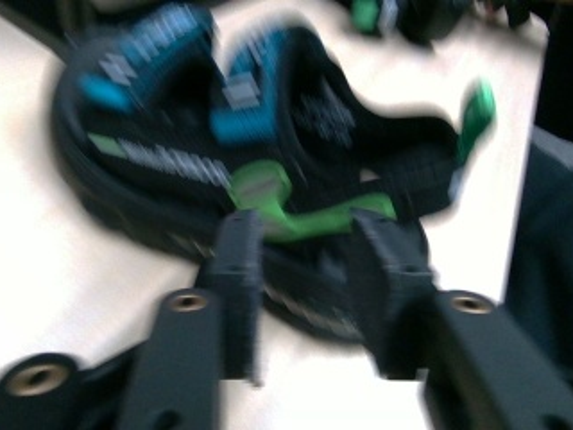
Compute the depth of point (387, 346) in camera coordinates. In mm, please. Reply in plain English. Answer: That's 77 mm.
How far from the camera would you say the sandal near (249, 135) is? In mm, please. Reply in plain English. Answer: Around 140 mm.
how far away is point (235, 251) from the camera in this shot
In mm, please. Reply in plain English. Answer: Maybe 80 mm.
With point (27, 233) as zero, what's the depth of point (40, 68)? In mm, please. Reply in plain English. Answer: By about 57 mm.
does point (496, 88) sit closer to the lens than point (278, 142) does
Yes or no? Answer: no
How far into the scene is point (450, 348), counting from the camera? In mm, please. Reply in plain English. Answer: Roughly 62 mm.
